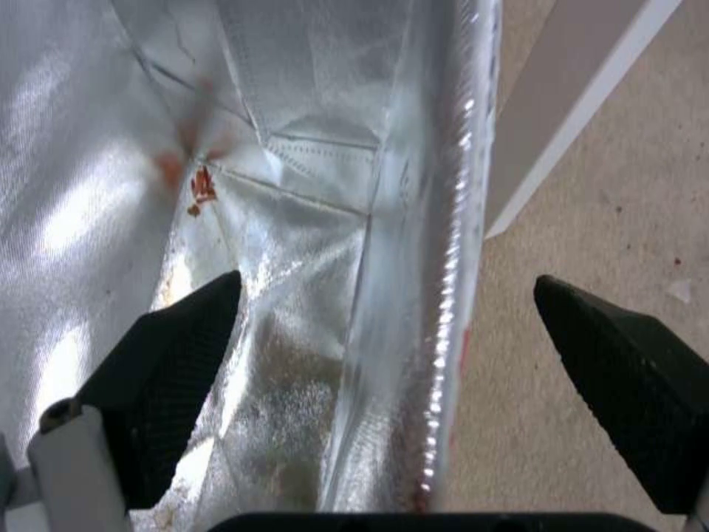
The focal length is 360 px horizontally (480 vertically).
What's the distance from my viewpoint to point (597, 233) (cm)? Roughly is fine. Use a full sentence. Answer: The z-distance from the camera to point (597, 233) is 34 cm.
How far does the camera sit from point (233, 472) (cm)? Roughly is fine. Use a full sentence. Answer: The camera is separated from point (233, 472) by 29 cm.
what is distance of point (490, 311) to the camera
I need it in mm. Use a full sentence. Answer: In this image, the depth of point (490, 311) is roughly 324 mm.
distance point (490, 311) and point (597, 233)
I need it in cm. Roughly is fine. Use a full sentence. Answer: A string stretched from point (490, 311) to point (597, 233) would measure 13 cm.
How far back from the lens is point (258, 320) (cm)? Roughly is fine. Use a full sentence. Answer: From the viewpoint of this photo, point (258, 320) is 31 cm away.
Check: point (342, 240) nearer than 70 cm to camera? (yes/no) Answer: Yes
